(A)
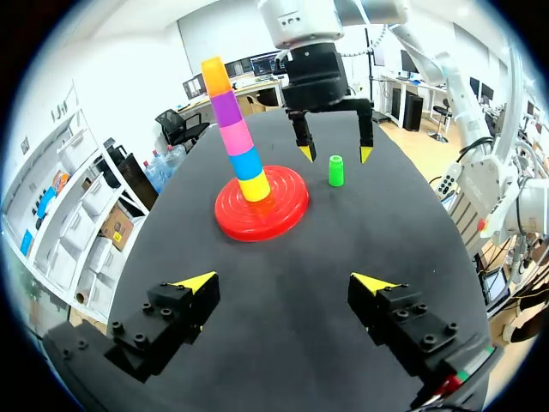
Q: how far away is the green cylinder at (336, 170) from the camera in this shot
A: The green cylinder at (336, 170) sits about 297 mm away.
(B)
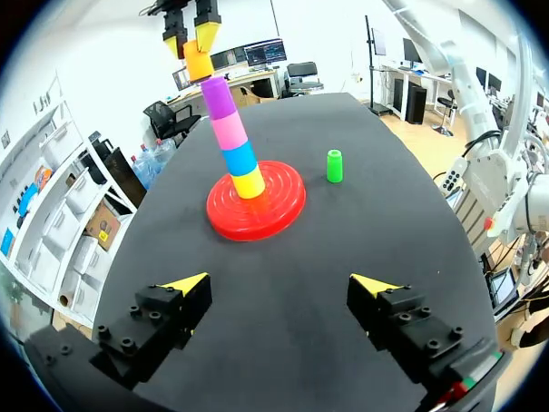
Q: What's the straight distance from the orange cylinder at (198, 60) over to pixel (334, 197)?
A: The distance is about 277 mm.
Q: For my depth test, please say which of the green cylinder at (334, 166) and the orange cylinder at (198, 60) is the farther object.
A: Farther: the green cylinder
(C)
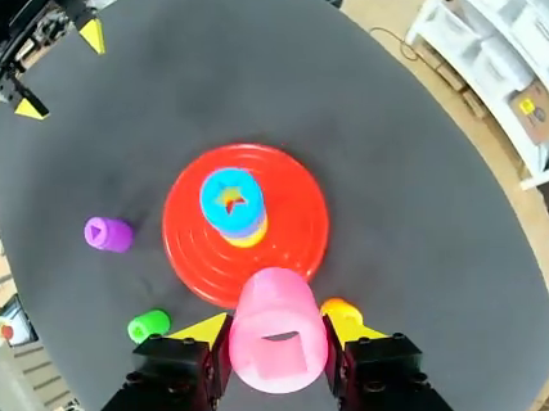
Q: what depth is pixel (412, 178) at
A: Its depth is about 296 mm.
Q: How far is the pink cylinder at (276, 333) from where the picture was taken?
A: Estimated at 92 mm.
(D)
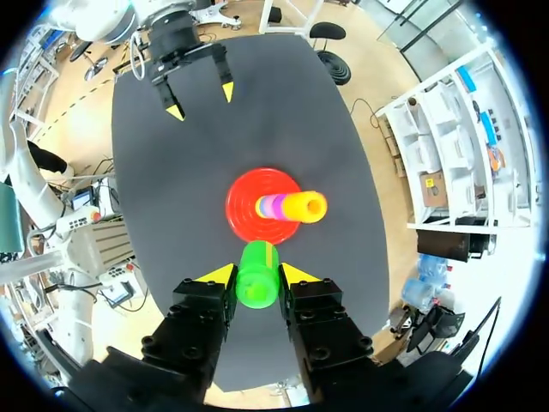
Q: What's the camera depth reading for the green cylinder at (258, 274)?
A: 103 mm.
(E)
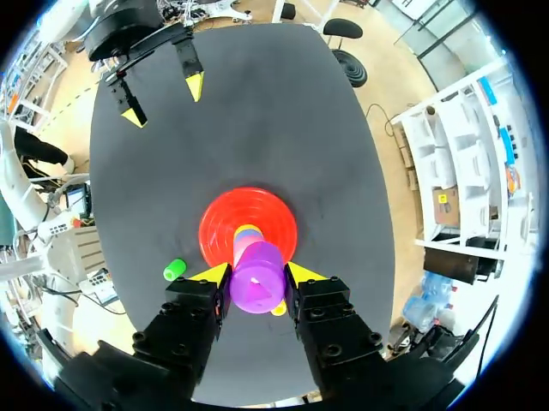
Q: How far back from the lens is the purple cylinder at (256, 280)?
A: Somewhere near 102 mm.
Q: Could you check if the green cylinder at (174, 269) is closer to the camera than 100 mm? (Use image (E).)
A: No.
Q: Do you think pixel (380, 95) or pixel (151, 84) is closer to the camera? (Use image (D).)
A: Pixel (151, 84) is the nearer one.
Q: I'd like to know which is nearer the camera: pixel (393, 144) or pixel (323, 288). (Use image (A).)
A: Pixel (323, 288) is nearer.
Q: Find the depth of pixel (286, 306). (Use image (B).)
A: I'd estimate 196 mm.
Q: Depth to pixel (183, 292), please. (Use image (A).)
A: It's 67 mm away.
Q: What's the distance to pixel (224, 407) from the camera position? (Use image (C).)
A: Somewhere near 236 mm.
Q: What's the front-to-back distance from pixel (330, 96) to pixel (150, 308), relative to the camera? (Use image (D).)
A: Pixel (150, 308) is 575 mm farther back.
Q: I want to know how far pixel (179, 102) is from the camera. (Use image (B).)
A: Close to 2269 mm.
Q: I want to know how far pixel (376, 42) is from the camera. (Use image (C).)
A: Approximately 342 mm.
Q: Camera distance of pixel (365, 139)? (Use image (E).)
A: It's roughly 342 mm from the lens.
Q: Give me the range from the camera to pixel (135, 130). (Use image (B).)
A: Its depth is about 1837 mm.
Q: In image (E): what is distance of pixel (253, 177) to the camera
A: Roughly 319 mm from the viewpoint.
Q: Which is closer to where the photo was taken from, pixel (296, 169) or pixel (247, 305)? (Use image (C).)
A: Pixel (247, 305) is nearer the lens.
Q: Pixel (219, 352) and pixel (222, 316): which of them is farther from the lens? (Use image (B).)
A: My answer is pixel (222, 316).
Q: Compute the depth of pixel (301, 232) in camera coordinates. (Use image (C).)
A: The camera is 260 mm from pixel (301, 232).
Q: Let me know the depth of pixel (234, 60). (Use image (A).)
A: Close to 2233 mm.
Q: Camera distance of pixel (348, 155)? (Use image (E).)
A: Its depth is about 337 mm.
